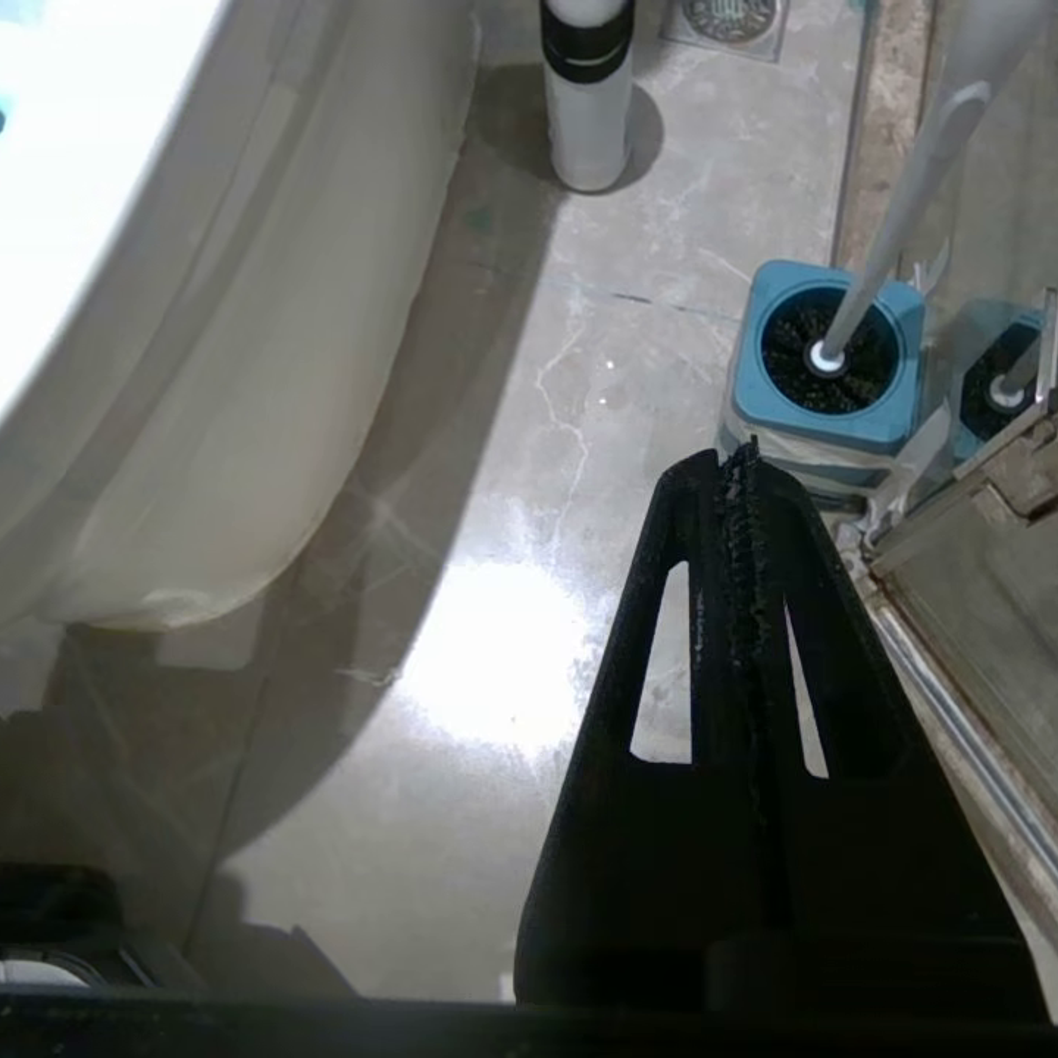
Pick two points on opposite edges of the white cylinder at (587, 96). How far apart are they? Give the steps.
Real size ~ 5.7 cm
Opposite edges: (547, 96), (631, 96)
Size in the image = 631 - 547 = 84 px
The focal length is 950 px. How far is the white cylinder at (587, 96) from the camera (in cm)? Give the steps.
Depth = focal length * real size / size in the image = 950 * 5.7 / 84 = 64.5 cm
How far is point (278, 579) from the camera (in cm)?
66.3
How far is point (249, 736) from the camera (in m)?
0.637
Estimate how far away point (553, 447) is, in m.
0.696
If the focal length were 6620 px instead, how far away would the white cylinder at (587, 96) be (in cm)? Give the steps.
Depth = focal length * real size / size in the image = 6620 * 5.7 / 84 = 449.2 cm
